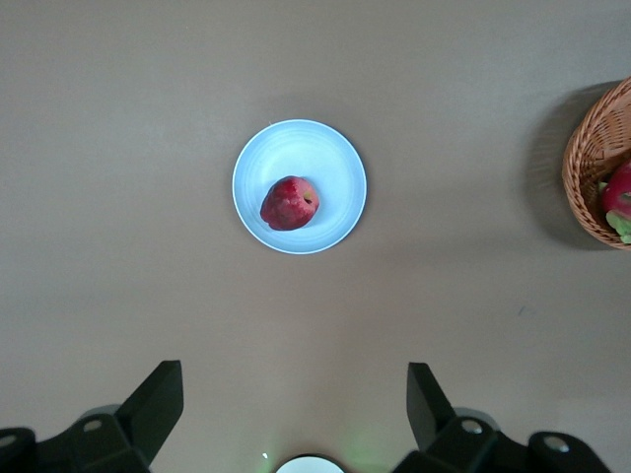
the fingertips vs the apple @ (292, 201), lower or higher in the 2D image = lower
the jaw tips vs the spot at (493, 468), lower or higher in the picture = higher
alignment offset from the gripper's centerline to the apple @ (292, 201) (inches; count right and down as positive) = [-1, -3]
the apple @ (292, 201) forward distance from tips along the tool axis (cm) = 37
